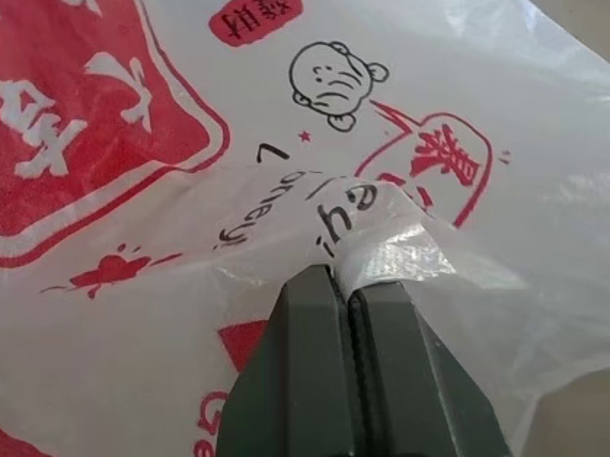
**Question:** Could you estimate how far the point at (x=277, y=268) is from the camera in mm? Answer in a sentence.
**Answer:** The camera is 101 millimeters from the point at (x=277, y=268).

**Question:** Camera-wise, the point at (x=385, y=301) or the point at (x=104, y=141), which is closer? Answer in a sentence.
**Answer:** The nearer one is the point at (x=385, y=301).

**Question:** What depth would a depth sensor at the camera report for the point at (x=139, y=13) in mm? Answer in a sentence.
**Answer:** I'd estimate 178 millimeters.

